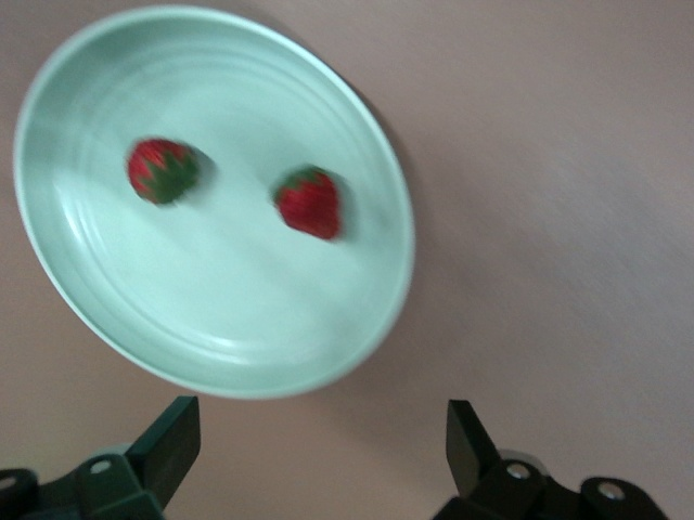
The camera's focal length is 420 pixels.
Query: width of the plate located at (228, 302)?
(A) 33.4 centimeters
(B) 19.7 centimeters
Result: (B)
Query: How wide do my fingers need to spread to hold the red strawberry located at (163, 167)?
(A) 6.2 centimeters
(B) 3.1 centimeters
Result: (B)
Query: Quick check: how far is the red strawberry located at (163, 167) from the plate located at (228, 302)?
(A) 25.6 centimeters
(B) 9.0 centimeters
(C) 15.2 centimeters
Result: (B)
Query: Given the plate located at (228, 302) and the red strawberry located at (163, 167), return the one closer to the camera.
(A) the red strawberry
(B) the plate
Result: (A)
